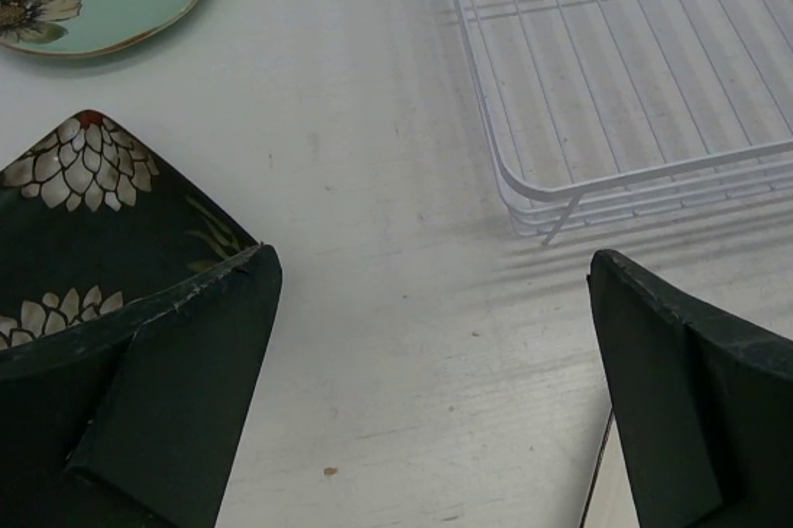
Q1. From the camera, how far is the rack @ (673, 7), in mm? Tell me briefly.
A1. The rack sits 440 mm from the camera.

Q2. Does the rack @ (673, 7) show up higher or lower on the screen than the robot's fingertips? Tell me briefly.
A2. The rack @ (673, 7) is higher in the image.

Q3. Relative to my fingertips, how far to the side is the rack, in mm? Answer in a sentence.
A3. The lateral shift required before the jaws line up with the rack is 175 mm to the right.

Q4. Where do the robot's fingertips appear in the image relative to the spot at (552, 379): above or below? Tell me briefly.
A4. The robot's fingertips appear above the spot at (552, 379) in the image.

